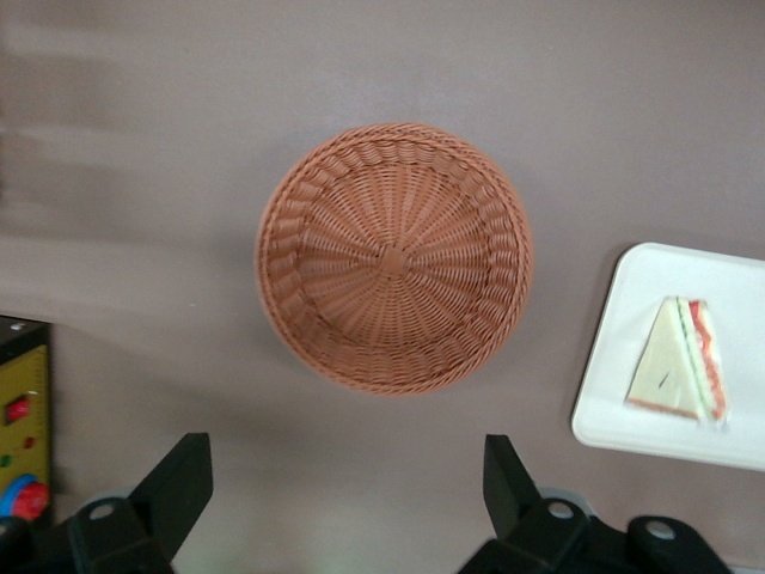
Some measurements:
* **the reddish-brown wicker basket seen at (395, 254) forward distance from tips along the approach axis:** 37.7 centimetres
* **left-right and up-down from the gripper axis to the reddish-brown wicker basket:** 2.5 centimetres to the right, 3.5 centimetres up
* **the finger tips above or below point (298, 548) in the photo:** above
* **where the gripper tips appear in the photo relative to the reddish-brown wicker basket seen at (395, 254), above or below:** below
